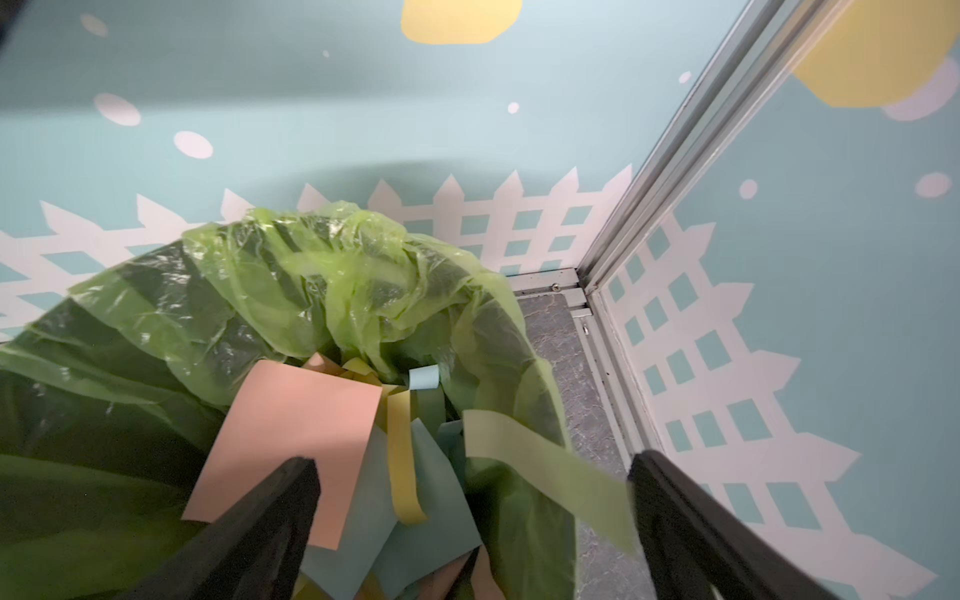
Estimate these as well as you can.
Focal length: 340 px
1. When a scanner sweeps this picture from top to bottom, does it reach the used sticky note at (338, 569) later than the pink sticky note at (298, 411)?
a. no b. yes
b.
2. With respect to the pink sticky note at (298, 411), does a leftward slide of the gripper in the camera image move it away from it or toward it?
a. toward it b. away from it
a.
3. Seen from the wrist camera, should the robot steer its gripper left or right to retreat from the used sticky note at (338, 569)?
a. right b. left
a.
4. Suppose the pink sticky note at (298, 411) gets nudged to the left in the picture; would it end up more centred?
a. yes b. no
b.
